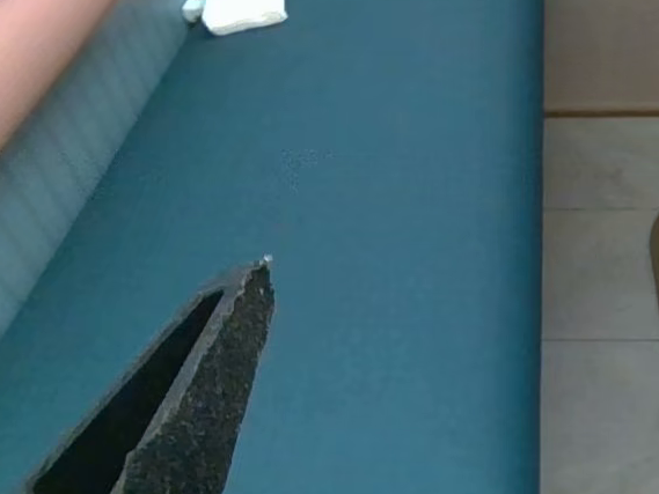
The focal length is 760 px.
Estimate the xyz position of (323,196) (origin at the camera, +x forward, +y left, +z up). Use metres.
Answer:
(0.809, 0.003, 0.052)

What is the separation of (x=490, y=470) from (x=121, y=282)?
400 millimetres

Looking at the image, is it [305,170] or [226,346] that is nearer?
[226,346]

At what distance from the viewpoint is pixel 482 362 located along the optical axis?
62.3 cm

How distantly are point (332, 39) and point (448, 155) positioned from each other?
30.5 cm

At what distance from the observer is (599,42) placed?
1424 millimetres

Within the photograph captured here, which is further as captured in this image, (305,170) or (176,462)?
(305,170)

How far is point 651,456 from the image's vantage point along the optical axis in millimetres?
976

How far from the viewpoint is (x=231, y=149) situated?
900mm

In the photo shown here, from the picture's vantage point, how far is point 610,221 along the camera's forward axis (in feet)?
4.291

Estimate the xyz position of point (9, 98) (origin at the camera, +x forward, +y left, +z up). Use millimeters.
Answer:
(713, 262, 122)

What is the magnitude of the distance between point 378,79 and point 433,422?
19.79 inches

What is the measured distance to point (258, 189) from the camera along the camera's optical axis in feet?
2.746

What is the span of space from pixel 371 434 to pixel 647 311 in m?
0.741

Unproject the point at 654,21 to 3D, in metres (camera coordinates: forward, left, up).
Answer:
(1.366, -0.608, 0.428)

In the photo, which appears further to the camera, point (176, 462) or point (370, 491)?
point (370, 491)

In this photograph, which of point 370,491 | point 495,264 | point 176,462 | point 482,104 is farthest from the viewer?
point 482,104

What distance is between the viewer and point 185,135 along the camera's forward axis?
935mm

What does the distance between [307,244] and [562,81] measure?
37.64 inches

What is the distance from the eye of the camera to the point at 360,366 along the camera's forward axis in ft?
2.099

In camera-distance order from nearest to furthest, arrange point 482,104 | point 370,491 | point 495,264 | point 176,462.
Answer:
point 176,462, point 370,491, point 495,264, point 482,104

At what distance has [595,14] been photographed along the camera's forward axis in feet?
4.560

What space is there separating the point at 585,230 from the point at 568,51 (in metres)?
0.387
